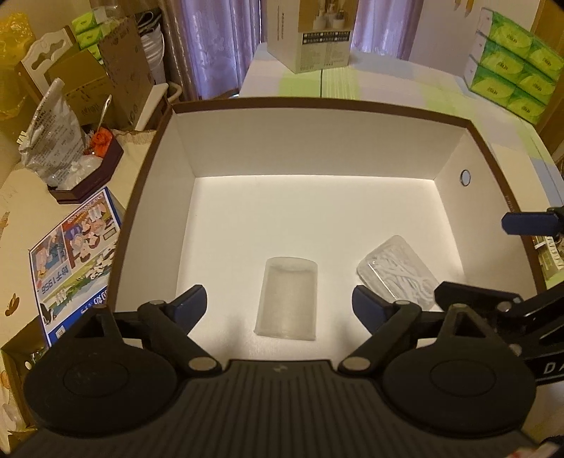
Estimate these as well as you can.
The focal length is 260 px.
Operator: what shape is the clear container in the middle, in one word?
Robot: rectangular
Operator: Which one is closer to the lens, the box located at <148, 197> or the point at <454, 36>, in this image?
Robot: The box located at <148, 197>.
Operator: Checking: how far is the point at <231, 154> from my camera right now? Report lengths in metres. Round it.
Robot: 0.29 m.
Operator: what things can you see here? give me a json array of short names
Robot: ["large white box", "clear plastic container", "white ridged object", "black gripper", "green and white packages", "cardboard box", "colorful printed box", "curtain"]
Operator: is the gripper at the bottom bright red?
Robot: no, it's black
